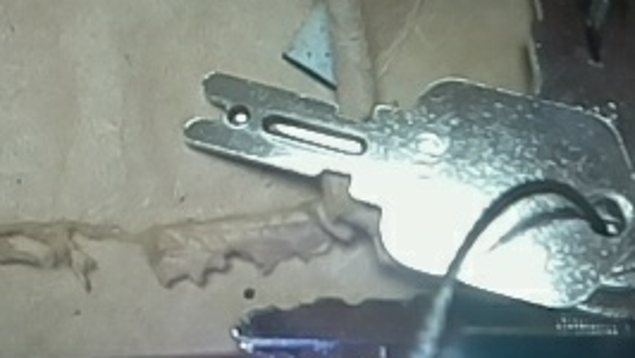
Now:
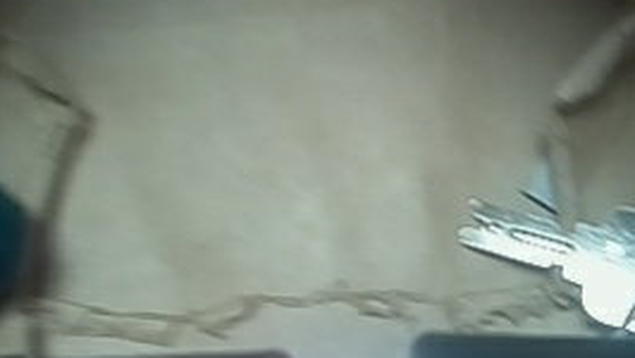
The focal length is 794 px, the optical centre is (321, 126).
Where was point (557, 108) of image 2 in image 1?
out of view
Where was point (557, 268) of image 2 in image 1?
[339, 178]
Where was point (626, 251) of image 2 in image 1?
[452, 149]
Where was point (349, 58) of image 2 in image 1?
out of view
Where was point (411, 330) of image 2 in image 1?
[86, 288]
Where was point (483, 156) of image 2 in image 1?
out of view
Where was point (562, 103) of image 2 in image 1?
out of view
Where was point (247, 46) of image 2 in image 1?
out of view
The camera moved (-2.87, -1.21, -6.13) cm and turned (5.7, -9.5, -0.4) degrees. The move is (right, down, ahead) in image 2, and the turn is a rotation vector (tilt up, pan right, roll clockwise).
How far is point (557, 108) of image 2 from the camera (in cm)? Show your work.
In image 1: out of view, so can't triangulate
Depth by eye ≈ 15.2 cm
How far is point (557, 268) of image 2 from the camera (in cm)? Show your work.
In image 1: (339, 178)
Lens distortion: small
With the camera's turn undone = (339, 178) rotated by (-5.7, 9.5, 0.4) degrees = (473, 261)
Disparity in x = 473 − 557 = -84 px
Pixels from centre = 473 − 321 = 152 px
Depth = (focal length × move right − pixels from centre × move ahead) ÷ disparity = (794 × (-2.87) − 152 × (-6.13)) ÷ (-84) = (-2278.78 − (-931.76)) ÷ (-84) = -1347.02 ÷ (-84) = 16.0 cm
